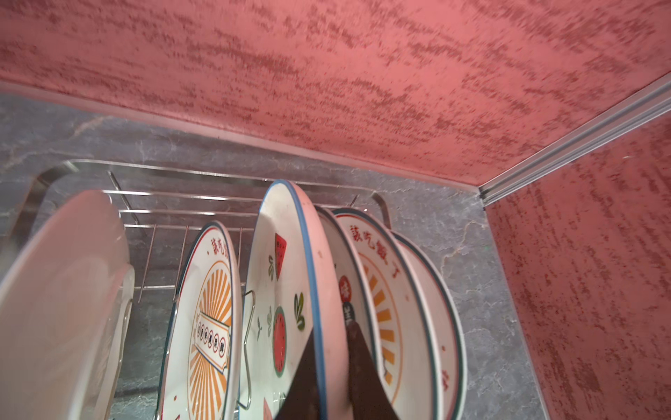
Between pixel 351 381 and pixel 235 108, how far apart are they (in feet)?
1.224

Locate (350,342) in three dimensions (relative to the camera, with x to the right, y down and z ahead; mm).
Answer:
(6, 45, 81)

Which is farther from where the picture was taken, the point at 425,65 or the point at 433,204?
the point at 433,204

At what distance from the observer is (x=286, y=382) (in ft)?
0.480

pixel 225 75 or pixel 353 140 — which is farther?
pixel 353 140

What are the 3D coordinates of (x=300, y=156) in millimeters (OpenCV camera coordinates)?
(-53, -76, 402)

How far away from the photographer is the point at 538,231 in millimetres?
469

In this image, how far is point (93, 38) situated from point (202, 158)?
16.0 cm

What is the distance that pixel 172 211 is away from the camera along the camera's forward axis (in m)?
0.299

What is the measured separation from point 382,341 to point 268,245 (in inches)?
4.38

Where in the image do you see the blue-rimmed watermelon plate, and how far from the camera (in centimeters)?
(281, 291), 16.6 centimeters

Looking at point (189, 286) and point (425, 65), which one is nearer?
point (189, 286)

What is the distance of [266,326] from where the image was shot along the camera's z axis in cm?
18.8

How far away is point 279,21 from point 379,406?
30.7cm

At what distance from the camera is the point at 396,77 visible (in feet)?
1.017

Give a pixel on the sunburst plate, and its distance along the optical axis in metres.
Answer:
(210, 327), 0.185 metres

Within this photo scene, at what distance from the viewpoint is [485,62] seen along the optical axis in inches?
11.68

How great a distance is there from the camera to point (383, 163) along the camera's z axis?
0.474 metres

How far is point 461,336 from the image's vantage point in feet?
0.521
